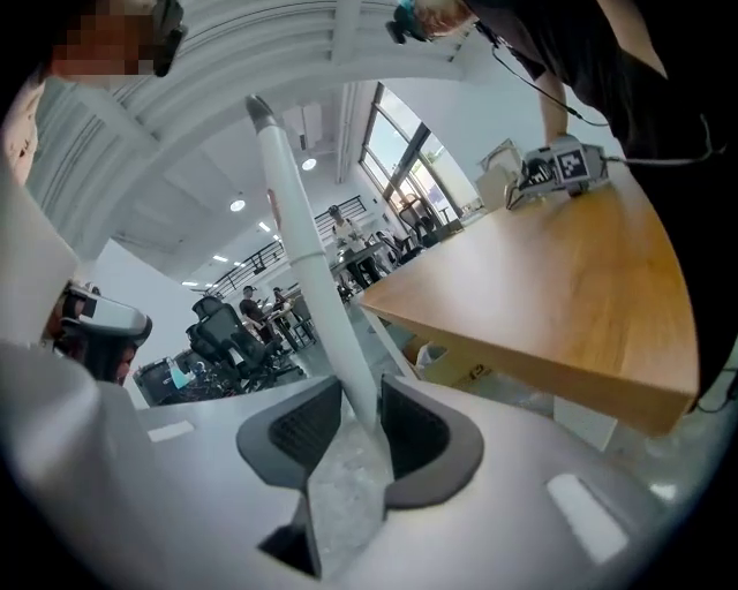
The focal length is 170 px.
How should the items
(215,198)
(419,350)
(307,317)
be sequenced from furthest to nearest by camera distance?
(215,198) → (307,317) → (419,350)

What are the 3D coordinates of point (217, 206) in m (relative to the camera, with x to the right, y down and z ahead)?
(-5.107, -2.900, 4.524)

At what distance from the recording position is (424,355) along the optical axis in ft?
3.288

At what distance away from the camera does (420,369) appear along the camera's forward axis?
0.799 m

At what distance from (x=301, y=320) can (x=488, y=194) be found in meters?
3.769

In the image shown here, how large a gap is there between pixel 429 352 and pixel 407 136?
4.758m

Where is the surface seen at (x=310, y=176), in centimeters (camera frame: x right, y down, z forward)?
(-214.9, -443.9, 586.4)

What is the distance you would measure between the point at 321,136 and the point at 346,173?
1997mm

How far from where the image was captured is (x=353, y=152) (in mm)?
5168

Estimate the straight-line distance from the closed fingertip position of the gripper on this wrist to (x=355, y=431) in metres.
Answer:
1.204

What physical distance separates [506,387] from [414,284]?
85.6 centimetres

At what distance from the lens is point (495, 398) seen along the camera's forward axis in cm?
67.2

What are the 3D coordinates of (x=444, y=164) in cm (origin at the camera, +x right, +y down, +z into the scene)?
(168.1, -273.4, 306.0)

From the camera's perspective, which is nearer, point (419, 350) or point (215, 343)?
point (419, 350)

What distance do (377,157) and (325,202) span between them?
2.666m

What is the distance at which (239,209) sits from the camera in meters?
4.716

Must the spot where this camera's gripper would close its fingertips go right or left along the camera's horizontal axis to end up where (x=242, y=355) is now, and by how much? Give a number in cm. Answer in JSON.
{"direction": "left", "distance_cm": 112.6}

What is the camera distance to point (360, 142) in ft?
15.458

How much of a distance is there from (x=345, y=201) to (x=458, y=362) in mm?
7211

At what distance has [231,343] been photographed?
1.326m

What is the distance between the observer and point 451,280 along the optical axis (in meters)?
0.246

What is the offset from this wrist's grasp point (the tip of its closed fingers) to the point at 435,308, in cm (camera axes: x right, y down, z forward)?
(8.6, -3.4, 8.3)

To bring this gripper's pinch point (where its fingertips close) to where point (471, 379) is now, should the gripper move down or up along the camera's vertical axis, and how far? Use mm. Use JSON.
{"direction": "down", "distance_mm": 433}

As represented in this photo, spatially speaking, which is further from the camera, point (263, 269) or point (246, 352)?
point (263, 269)

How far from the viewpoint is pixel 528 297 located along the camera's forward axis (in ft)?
0.323

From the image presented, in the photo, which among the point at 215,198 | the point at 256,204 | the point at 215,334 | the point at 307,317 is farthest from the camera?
the point at 256,204

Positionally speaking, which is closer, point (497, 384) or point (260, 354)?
point (497, 384)
